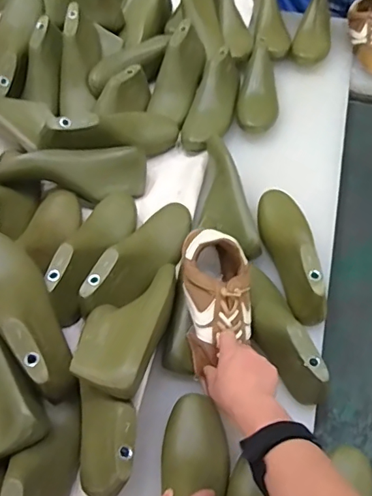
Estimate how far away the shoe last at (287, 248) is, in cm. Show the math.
Opposite edges: (266, 190), (321, 322)
Real size ≈ 21.6 cm
Size in the image = √((321 - 266)² + (322 - 190)²) = 143 px
Focal length ≈ 480 px
Depth = focal length × real size / size in the image = 480 × 21.6 / 143 = 72.5 cm
